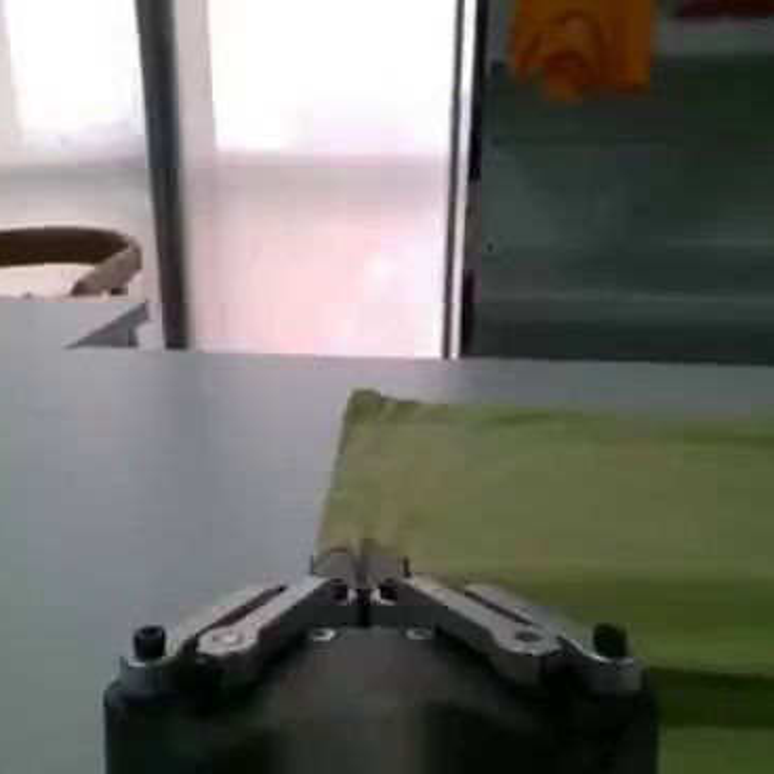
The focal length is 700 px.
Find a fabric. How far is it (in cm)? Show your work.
Pixel: (581, 41)
Edges: (510, 50), (653, 50)
Size in pixels = 653 − 510 = 143 px
True size ≈ 18.2 cm
Depth = focal length × true size / size in pixels = 700 × 18.2 / 143 = 89.1 cm
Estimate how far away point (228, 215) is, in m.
1.681
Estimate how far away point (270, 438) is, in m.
0.405
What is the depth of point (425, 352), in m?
1.682
